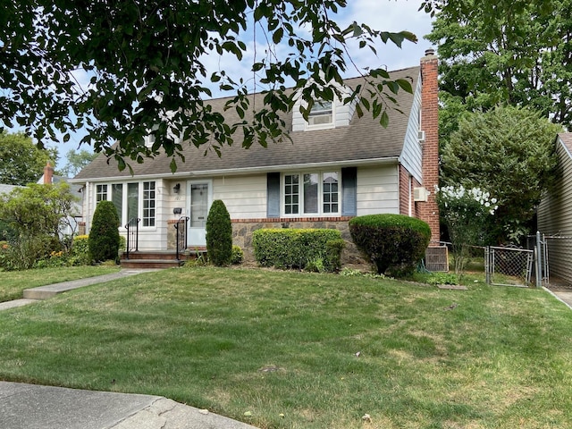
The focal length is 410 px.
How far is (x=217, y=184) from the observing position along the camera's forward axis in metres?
12.6

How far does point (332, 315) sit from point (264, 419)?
3.46 meters

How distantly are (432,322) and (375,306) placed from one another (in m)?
1.13

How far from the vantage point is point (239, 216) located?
1219cm

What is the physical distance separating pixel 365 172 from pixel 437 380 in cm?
773

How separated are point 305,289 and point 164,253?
5602 millimetres

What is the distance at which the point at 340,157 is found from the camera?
10.8m

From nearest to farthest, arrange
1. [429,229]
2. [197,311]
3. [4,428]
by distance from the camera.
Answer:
[4,428] < [197,311] < [429,229]

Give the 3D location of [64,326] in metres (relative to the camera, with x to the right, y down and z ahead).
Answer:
(-2.97, 1.50, 5.52)

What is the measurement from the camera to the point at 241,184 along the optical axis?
12289mm

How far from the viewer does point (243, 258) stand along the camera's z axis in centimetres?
1173

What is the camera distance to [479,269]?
1405 cm

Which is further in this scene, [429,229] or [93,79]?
[429,229]

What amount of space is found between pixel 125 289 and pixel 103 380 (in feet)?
14.6

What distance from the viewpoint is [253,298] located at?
714 cm

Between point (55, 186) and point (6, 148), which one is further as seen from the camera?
point (6, 148)

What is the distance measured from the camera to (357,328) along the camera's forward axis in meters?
5.44

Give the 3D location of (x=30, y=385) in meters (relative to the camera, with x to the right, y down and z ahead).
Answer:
(-2.16, 1.45, 3.48)

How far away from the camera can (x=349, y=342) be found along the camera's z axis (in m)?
4.76

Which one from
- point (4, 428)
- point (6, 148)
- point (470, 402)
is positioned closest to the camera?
point (4, 428)

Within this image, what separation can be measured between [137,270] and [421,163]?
9843mm

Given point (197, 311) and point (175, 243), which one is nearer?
point (197, 311)

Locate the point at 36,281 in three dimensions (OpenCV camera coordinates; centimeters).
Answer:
(-559, 151, 921)
